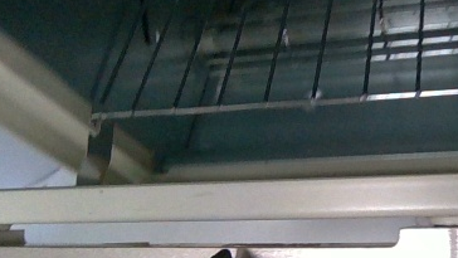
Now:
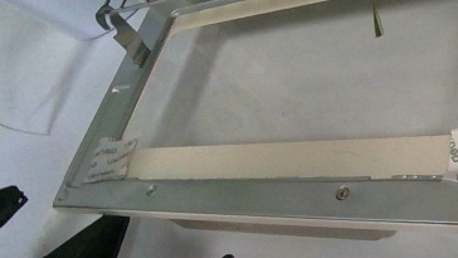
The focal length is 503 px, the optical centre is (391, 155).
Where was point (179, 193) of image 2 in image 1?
out of view
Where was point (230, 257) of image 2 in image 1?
on the gripper
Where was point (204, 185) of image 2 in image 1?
out of view
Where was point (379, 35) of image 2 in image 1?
hidden
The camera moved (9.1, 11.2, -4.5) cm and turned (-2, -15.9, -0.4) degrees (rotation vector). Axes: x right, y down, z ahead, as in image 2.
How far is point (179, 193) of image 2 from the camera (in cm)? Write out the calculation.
Match in image 1: out of view, so can't triangulate
Depth ≈ 25.1 cm
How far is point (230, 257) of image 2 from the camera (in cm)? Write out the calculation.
Match in image 1: it moves with the camera, so can't triangulate
Depth ≈ 9.8 cm
